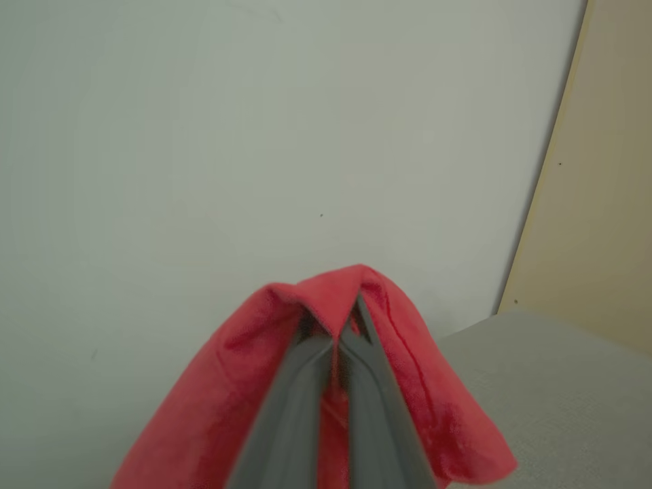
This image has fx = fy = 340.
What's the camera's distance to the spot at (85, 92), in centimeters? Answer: 38.3
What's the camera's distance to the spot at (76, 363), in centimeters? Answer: 45.9
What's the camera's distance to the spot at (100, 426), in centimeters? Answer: 50.6
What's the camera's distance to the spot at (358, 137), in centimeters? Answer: 60.4
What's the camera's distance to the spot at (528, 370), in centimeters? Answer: 42.7
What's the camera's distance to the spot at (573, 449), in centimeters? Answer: 30.2
